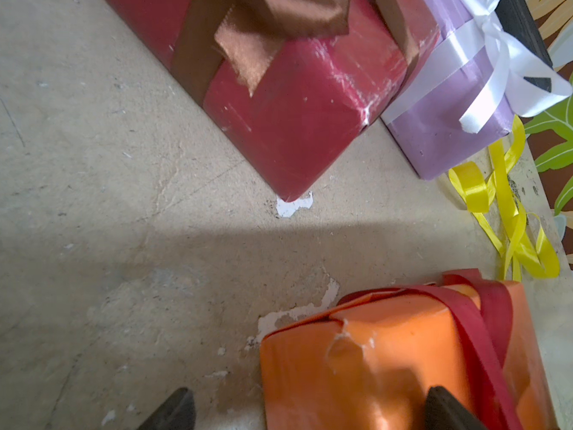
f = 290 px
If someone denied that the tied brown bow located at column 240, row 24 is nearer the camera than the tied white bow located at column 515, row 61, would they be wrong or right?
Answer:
wrong
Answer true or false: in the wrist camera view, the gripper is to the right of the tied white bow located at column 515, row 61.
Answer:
false
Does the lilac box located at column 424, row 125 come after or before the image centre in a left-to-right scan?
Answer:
after
